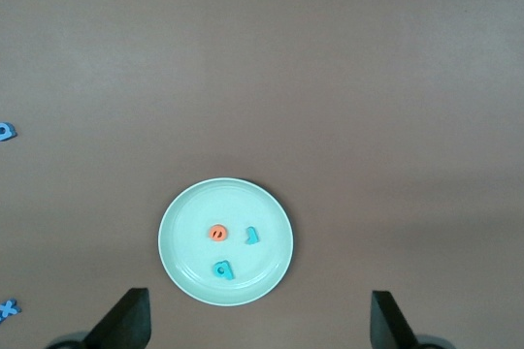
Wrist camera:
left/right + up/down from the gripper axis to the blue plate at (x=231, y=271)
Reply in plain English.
The sideways and vertical offset from the gripper's axis to the blue plate at (x=231, y=271) is 7.4 cm left and 15.7 cm down.
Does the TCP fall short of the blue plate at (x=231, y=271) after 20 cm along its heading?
Yes
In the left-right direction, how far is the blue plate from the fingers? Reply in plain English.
The left-right offset of the blue plate with respect to the end effector is 7.4 cm left.
